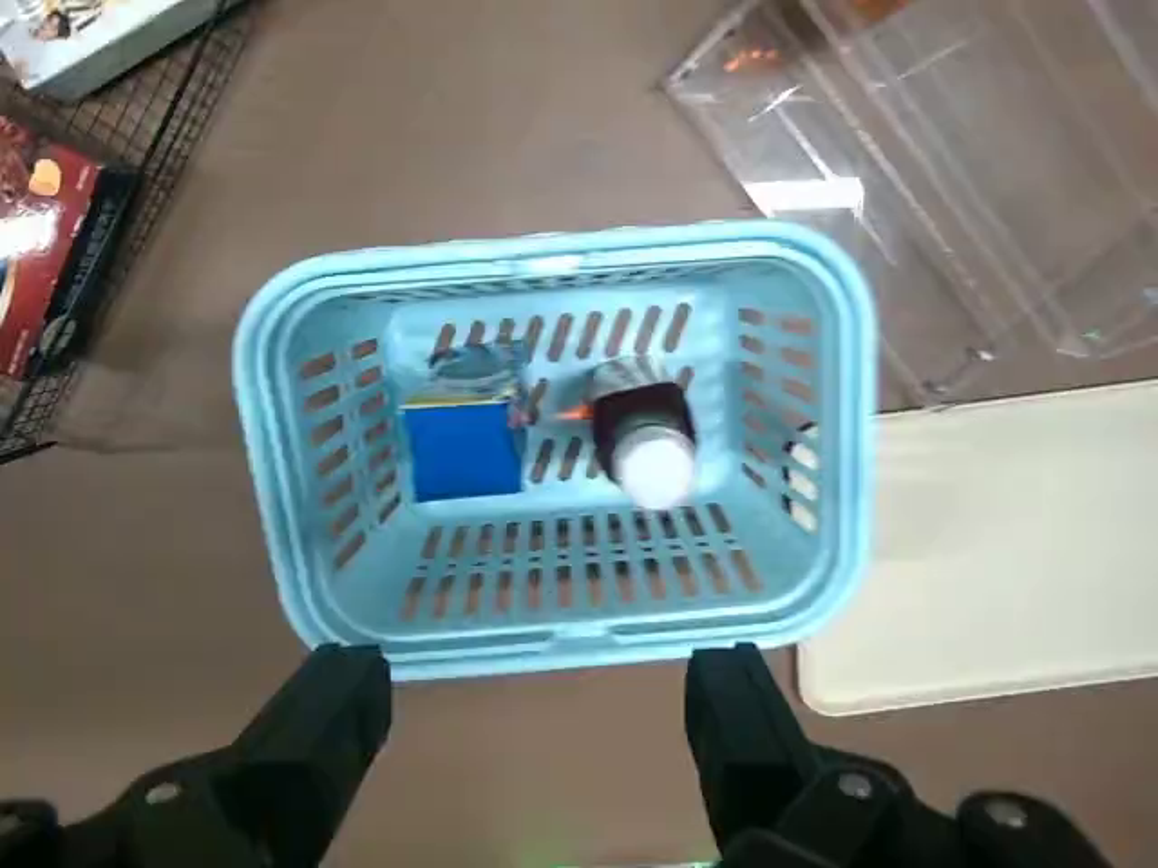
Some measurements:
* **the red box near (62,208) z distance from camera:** 43 centimetres
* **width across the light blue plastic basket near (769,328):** 32 centimetres
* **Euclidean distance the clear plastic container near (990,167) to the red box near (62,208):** 63 centimetres
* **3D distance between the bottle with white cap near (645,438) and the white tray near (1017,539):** 41 centimetres
